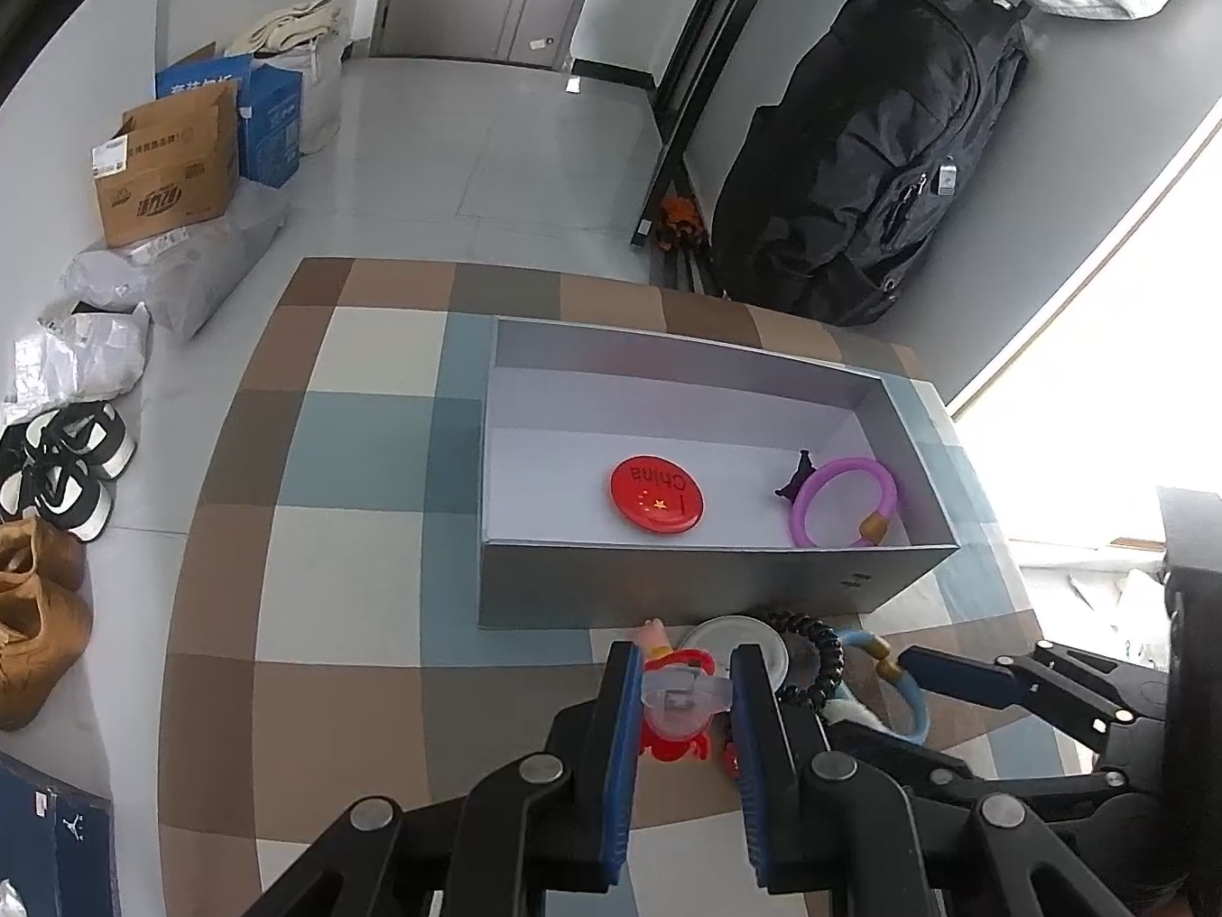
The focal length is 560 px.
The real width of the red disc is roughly 4.2cm.
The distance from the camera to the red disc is 23.9cm.
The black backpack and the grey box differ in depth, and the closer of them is the grey box.
